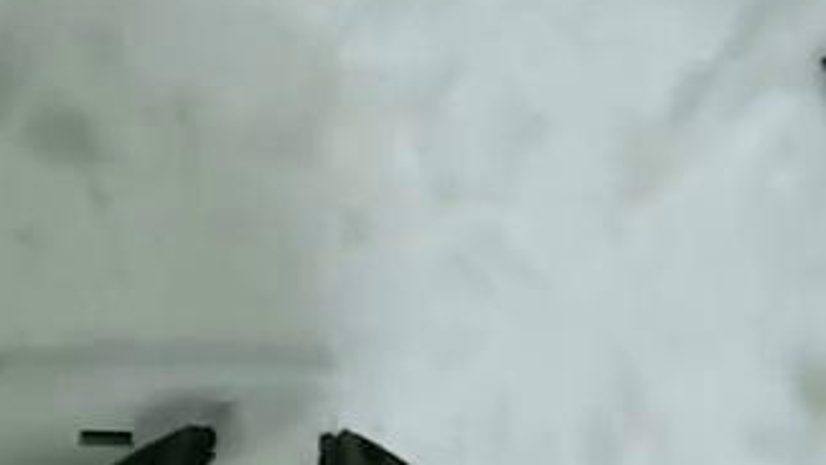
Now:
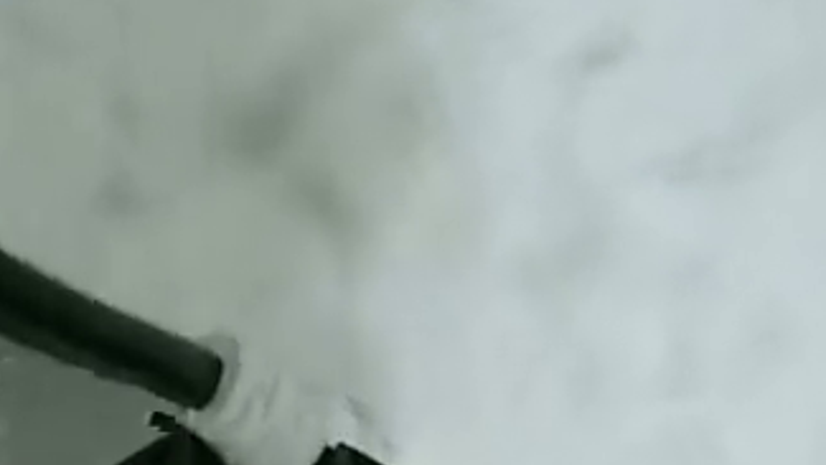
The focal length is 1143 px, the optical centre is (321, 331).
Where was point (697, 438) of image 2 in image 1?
[498, 84]
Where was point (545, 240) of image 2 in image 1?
out of view
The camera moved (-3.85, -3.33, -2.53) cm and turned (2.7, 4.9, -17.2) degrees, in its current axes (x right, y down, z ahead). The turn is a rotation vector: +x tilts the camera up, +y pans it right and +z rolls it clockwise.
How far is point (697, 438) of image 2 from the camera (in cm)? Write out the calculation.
Same point in image 1: (498, 84)
Lens distortion: small
Corrected for the turn = (498, 84) rotated by (-2.7, -4.9, 17.2) degrees = (455, 189)
Shift in y = 189 − 438 = -249 px
Pixels from centre = 189 − 331 = -142 px
Depth = (focal length × move down − pixels from centre × move ahead) / shift = (1143 × (-3.33) − (-142) × (-2.53)) / (-249) = (-3806.19 − 359.26) / (-249) = -4165.45 / (-249) = 16.7 cm
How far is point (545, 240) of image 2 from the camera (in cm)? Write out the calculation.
Same point in image 1: out of view, so can't triangulate
Estimated depth ≈ 16.7 cm
